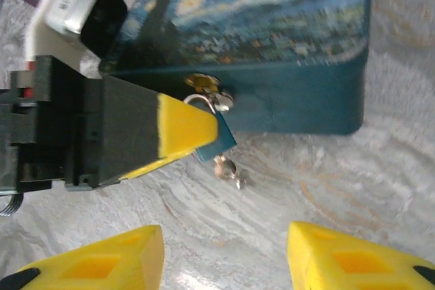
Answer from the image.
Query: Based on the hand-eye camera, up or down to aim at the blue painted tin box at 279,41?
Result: Move up in the image.
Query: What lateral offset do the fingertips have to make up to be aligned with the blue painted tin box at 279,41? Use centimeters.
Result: Probably 2.9cm right.
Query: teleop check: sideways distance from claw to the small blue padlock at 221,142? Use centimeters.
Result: 0.1cm left, roughly.
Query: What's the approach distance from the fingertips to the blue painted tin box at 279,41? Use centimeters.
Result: 8.1cm along the approach axis.
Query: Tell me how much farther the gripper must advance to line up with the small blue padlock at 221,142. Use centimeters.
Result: The small blue padlock at 221,142 is 8.3cm ahead.
